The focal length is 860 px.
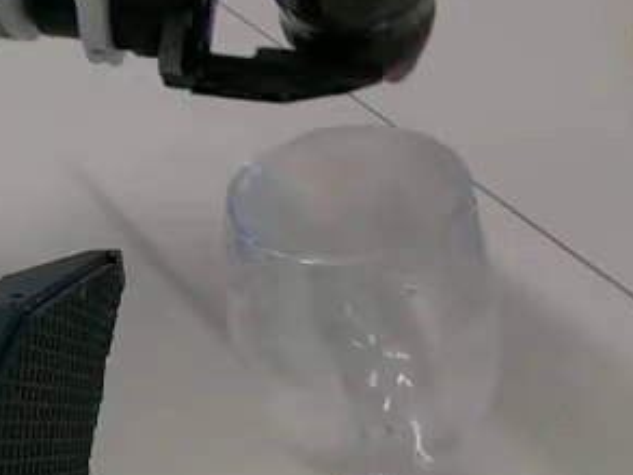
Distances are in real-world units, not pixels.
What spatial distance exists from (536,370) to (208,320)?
148 mm

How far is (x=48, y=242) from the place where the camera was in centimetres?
45.1

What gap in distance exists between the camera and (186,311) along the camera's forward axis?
0.400 m

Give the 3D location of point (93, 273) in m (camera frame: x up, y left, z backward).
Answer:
(-0.004, 0.025, -0.094)

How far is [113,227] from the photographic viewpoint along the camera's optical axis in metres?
0.461

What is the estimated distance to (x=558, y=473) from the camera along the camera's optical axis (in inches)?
12.45

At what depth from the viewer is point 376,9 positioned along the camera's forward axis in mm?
272

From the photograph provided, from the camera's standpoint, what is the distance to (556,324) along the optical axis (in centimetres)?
38.8

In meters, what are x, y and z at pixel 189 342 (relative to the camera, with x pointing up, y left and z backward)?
(-0.046, 0.057, -0.382)

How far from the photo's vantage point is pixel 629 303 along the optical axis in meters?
0.401

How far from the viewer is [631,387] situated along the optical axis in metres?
0.354

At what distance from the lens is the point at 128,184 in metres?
0.494

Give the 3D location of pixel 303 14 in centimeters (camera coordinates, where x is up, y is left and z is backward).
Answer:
(7.5, 0.4, -27.9)
